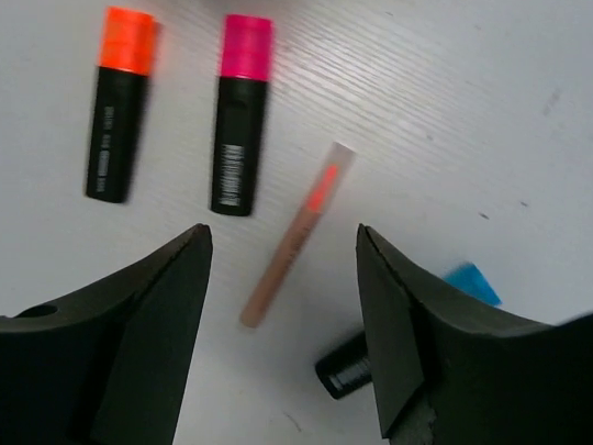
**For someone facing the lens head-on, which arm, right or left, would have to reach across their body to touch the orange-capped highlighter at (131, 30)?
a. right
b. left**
b

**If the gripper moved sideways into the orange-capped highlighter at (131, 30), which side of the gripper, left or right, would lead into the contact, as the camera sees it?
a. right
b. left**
b

